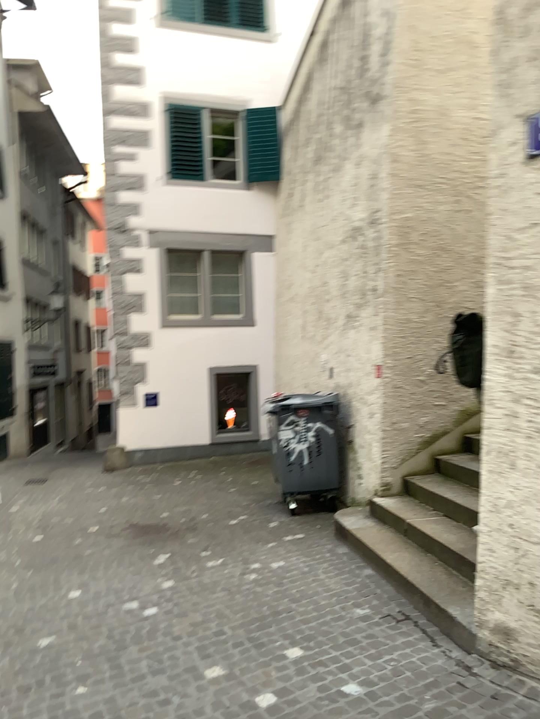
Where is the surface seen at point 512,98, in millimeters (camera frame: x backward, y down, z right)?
(-3104, -1347, 1250)

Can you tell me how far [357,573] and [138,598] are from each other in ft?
5.46

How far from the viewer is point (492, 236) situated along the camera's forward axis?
10.3 ft

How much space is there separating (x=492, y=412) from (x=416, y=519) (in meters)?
2.03

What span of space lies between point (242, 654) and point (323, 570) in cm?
134

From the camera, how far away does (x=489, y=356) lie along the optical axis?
3143mm

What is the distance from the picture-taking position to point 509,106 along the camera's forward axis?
3113 mm

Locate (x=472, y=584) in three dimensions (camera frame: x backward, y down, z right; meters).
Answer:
(-3.76, 1.43, 1.27)

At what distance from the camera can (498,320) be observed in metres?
3.12

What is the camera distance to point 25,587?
4938mm

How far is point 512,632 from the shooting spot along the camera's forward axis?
2.97 metres

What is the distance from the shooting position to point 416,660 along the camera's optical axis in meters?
3.22

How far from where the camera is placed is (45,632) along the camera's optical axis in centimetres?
405

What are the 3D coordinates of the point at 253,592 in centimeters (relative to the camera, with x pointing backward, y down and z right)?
(-436, 172, -13)

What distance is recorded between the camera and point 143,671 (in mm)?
3416
